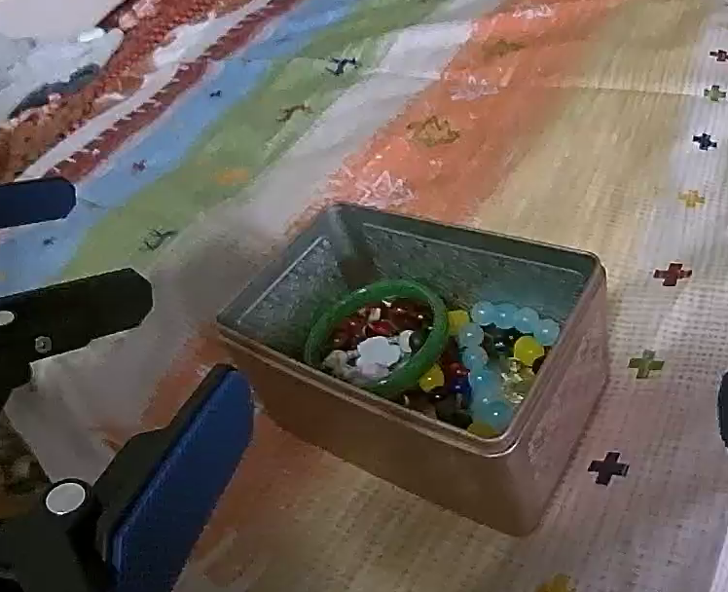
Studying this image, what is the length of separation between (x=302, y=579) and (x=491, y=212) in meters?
0.23

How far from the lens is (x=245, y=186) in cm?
43.9

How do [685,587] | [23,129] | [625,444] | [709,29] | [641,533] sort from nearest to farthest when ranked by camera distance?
1. [685,587]
2. [641,533]
3. [625,444]
4. [709,29]
5. [23,129]

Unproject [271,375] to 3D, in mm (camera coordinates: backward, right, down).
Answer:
(-242, -38, 32)

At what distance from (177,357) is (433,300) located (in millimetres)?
153

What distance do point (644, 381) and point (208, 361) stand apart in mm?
224

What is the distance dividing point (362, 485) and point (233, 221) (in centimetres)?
22.4

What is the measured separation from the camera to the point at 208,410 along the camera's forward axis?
10.0cm

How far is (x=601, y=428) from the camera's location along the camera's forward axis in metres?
0.23

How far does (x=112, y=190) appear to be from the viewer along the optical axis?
1.669 feet

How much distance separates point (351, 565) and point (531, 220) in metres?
0.21

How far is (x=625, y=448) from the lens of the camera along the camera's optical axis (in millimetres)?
223

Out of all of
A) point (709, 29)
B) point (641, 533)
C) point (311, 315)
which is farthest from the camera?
point (709, 29)

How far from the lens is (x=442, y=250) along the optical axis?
0.881ft

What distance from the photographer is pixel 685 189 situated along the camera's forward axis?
30.9cm

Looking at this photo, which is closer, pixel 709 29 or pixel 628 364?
pixel 628 364

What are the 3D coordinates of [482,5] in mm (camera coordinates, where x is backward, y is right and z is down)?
(-549, 112, -294)

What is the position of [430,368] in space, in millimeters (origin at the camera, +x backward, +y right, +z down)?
(-268, 29, 33)

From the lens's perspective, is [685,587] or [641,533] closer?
[685,587]

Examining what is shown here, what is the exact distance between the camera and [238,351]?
0.25 metres

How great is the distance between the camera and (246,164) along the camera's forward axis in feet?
1.52

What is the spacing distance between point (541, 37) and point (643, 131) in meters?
0.17

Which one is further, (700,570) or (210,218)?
(210,218)
